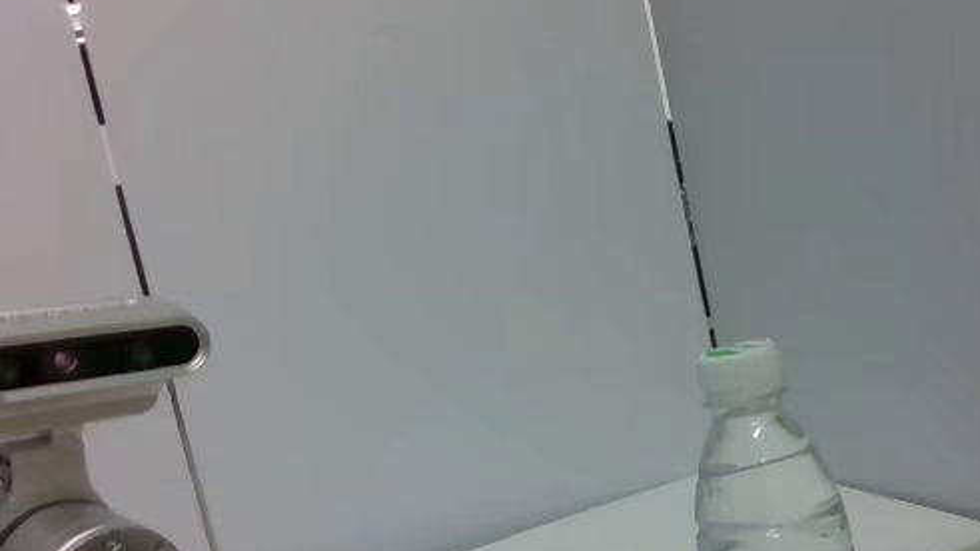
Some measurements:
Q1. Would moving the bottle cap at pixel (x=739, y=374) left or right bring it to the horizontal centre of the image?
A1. Left.

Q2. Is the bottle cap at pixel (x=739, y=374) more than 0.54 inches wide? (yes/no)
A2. Yes.

